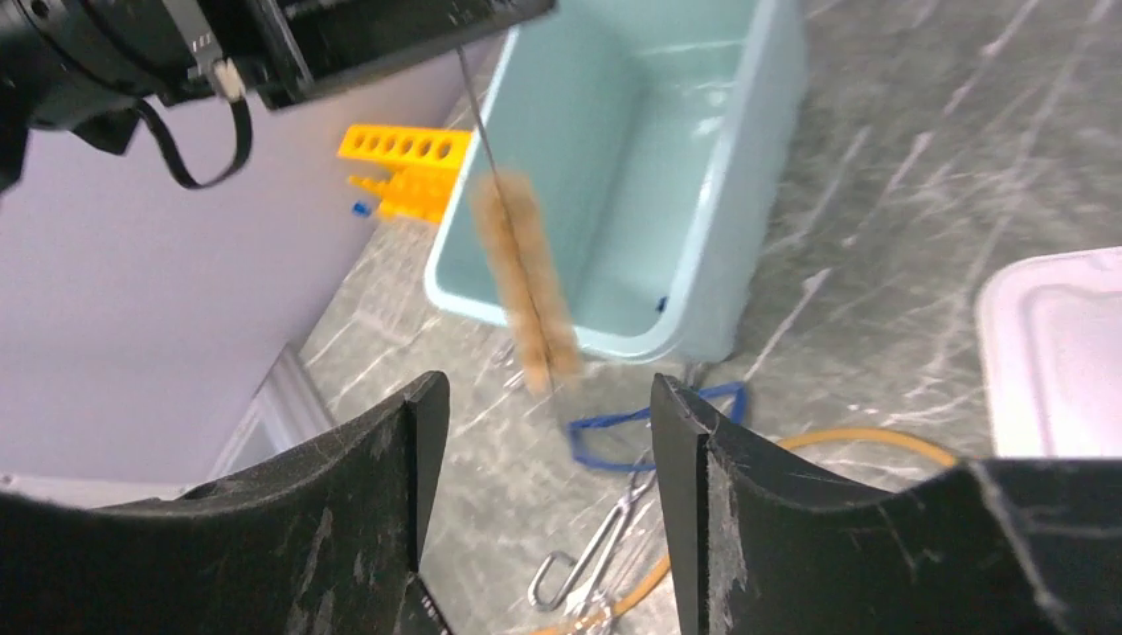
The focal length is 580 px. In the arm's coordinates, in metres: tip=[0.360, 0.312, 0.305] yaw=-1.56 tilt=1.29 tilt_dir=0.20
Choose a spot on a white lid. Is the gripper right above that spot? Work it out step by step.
White lid: pixel (1049, 300)
Where the gripper would land: (808, 475)
Error right in the picture ~ 0.147 m
Error up in the picture ~ 0.086 m
Picture right, in the arm's axes = (cos(yaw), sin(yaw)) = (cos(-1.56), sin(-1.56)) = (0.011, -1.000)
Picture up, in the arm's axes = (-sin(yaw), cos(yaw)) = (1.000, 0.011)
Move = error right * picture right + error up * picture up = 0.147 * (0.011, -1.000) + 0.086 * (1.000, 0.011) = (0.088, -0.146) m
Goal = tip + move = (0.360, 0.312) + (0.088, -0.146) = (0.448, 0.166) m
Distance to move = sqrt(0.088**2 + (-0.146)**2) = 0.170 m
Lined up (within 0.02 m)? 0.170 >= 0.02, so no
